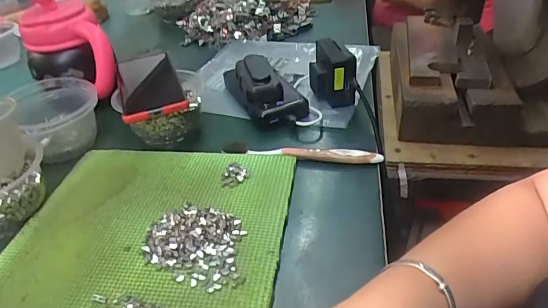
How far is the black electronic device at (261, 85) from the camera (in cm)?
57.2
